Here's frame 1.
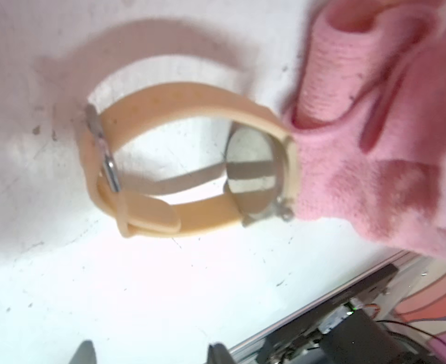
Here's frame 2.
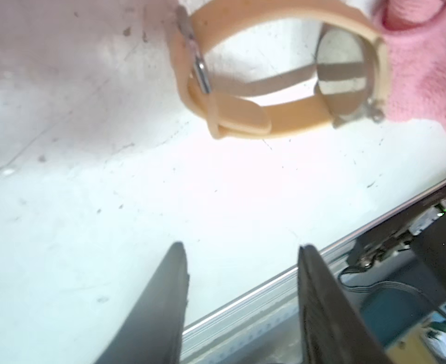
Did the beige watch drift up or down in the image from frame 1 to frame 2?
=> Up.
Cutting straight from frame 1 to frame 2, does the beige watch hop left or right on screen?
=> Right.
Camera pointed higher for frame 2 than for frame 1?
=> No.
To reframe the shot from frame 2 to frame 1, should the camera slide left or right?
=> Right.
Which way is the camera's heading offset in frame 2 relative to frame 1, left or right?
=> Left.
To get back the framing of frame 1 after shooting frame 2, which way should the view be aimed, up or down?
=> Up.
